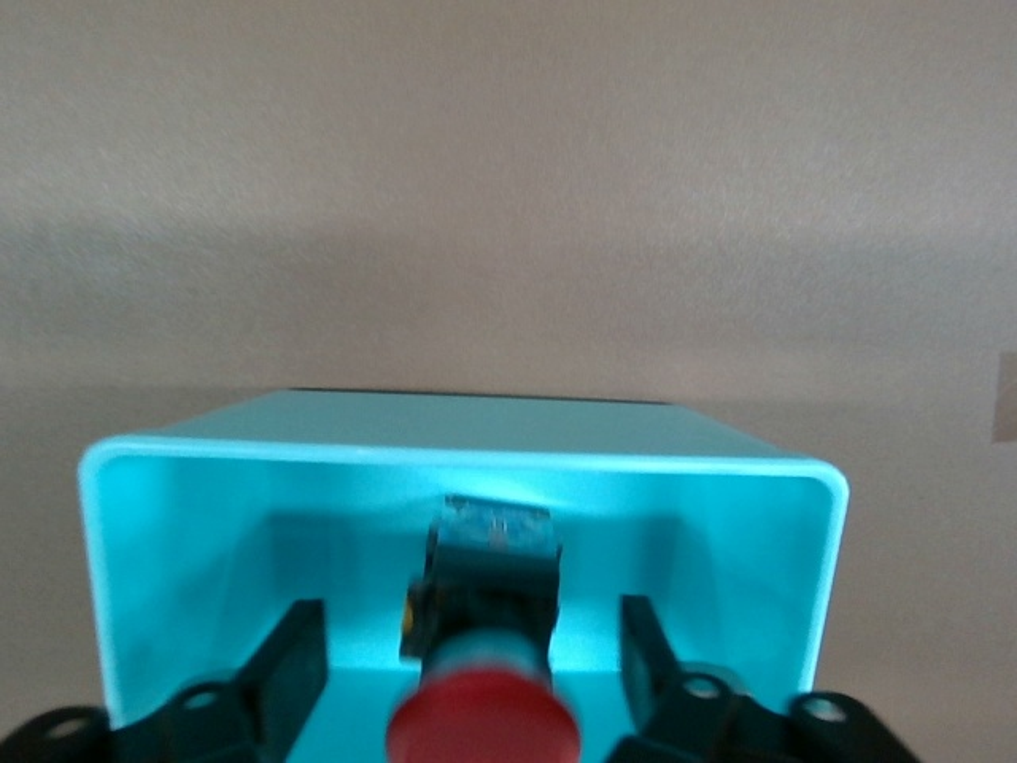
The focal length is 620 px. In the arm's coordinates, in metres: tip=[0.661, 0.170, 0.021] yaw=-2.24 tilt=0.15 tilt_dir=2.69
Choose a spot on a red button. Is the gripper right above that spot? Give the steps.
Red button: pixel (482, 727)
Where the gripper would land: (477, 563)
Offset right in the image ~ 0.003 m
Offset up in the image ~ 0.020 m (as if seen from straight overhead; perspective puts the point's pixel below the landing spot)
Image right, in the arm's axes = (cos(yaw), sin(yaw)) = (cos(-2.24), sin(-2.24)) = (-0.620, -0.784)
Image up, in the arm's axes = (-sin(yaw), cos(yaw)) = (0.784, -0.620)
Move = offset right * image right + offset up * image up = 0.003 * (-0.620, -0.784) + 0.020 * (0.784, -0.620) = (0.014, -0.015) m
Target = tip + move = (0.661, 0.170) + (0.014, -0.015) = (0.675, 0.155) m
Length of the move = sqrt(0.014**2 + (-0.015)**2) = 0.021 m
Lined up (within 0.02 m)? 0.021 >= 0.02, so no
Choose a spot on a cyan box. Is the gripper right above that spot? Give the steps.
Cyan box: pixel (158, 541)
Where the gripper would land: (477, 563)
Offset right in the image ~ -0.066 m
Offset up in the image ~ 0.038 m
Image right, in the arm's axes = (cos(yaw), sin(yaw)) = (cos(-2.24), sin(-2.24)) = (-0.620, -0.784)
Image up, in the arm's axes = (-sin(yaw), cos(yaw)) = (0.784, -0.620)
Move = offset right * image right + offset up * image up = -0.066 * (-0.620, -0.784) + 0.038 * (0.784, -0.620) = (0.071, 0.028) m
Target = tip + move = (0.661, 0.170) + (0.071, 0.028) = (0.732, 0.198) m
Length of the move = sqrt(0.071**2 + 0.028**2) = 0.076 m
Lined up (within 0.02 m)? 0.076 >= 0.02, so no
